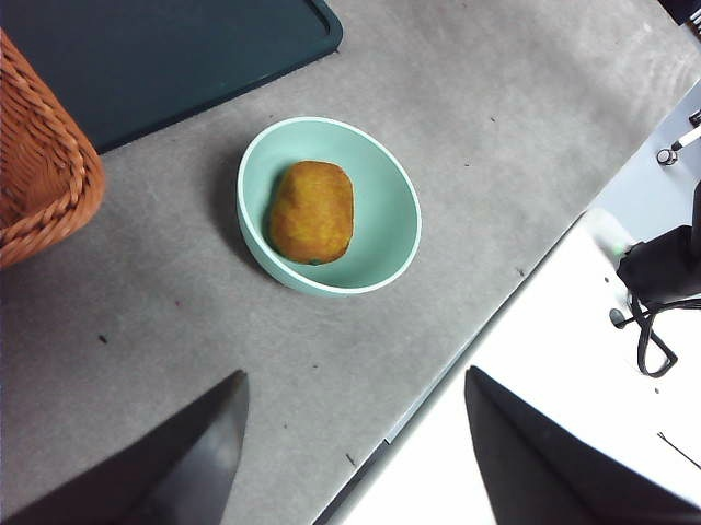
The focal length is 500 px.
In this image, is the orange-brown fruit narrower than 3 centimeters? Answer yes or no.

No

what depth is the orange-brown fruit at
I need it in cm. Digits only.

30.5

Quick one: depth of the bowl? I need it in cm. Digits only.

34.0

So how far away from us is the woven basket in this picture? I need it in cm. Digits only.

24.3

